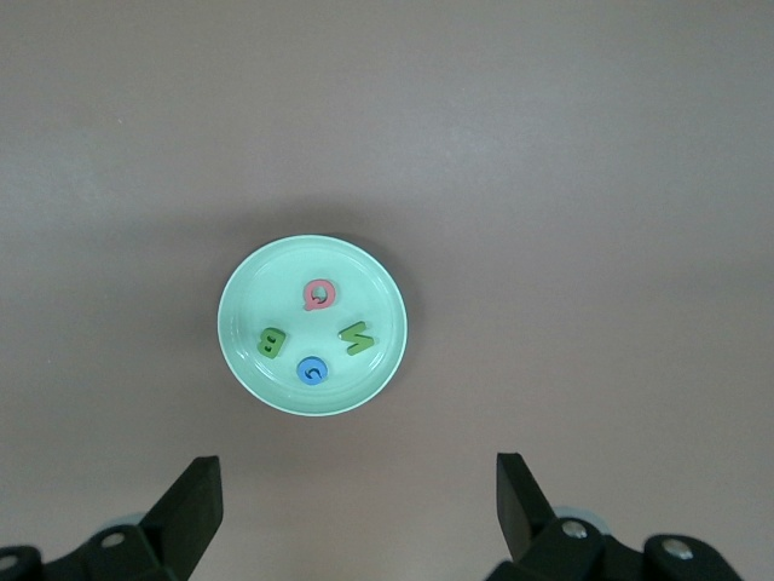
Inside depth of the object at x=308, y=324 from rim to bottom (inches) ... 0.9 inches
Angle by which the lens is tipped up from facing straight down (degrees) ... 13 degrees
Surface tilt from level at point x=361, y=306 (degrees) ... 1 degree
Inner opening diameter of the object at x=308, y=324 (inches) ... 7.4 inches
